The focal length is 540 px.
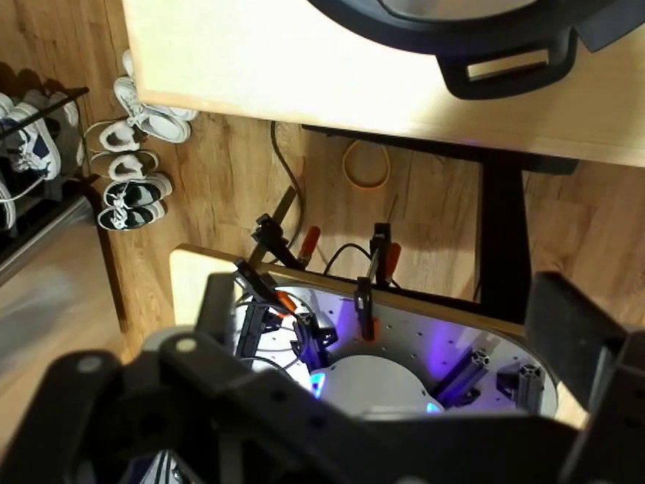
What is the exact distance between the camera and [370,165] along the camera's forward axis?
1.56m

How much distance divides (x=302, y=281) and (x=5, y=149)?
3.733 ft

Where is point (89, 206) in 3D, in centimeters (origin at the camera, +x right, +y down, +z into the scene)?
(-79.2, -12.2, 179.6)

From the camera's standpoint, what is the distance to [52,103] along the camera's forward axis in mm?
1602

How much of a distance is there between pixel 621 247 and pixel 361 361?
107.3 centimetres

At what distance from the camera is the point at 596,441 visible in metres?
0.08

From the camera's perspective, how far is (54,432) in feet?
0.28

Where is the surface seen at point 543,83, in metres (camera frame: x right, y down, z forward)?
(0.137, -0.099, 0.350)

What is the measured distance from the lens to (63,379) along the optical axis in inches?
3.91

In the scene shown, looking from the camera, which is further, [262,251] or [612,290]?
[612,290]

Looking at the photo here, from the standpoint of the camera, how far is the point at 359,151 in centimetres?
154.2

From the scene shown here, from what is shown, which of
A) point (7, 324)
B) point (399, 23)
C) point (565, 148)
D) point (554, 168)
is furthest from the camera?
point (7, 324)

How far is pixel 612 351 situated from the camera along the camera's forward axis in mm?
130

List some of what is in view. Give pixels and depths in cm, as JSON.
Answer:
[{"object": "lid", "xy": [452, 31], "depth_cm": 31.0}]

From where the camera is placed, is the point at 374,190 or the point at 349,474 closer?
the point at 349,474

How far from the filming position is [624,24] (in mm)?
356

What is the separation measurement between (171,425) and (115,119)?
1.73 m

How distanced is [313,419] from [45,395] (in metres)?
0.05
